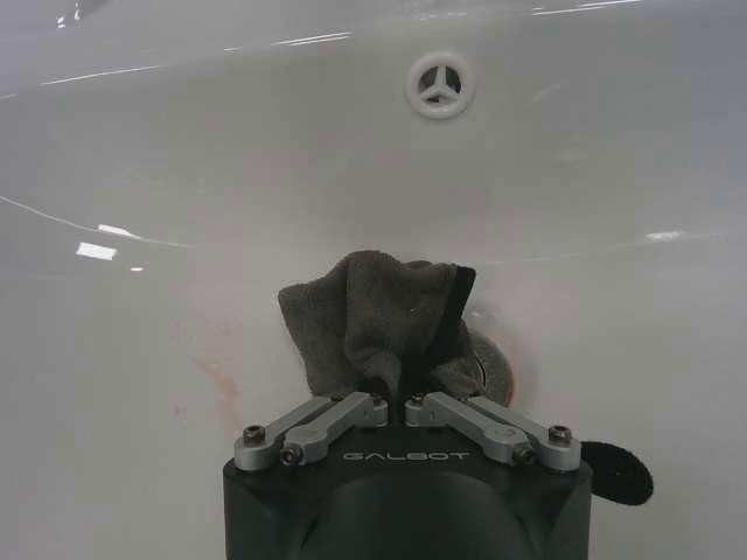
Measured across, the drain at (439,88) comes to 3 centimeters.
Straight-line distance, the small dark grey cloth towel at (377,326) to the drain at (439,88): 10 centimeters.
